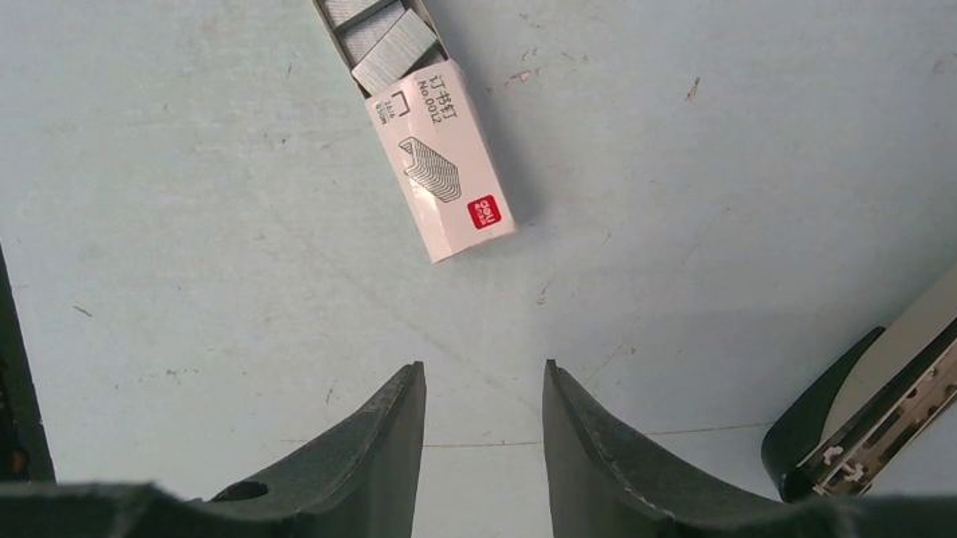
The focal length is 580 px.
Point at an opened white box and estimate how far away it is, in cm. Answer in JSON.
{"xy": [444, 165], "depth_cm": 17.1}
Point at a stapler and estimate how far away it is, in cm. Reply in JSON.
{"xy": [938, 353], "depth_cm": 17.6}
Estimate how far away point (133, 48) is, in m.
0.19
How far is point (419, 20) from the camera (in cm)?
16.9
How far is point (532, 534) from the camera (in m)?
0.23
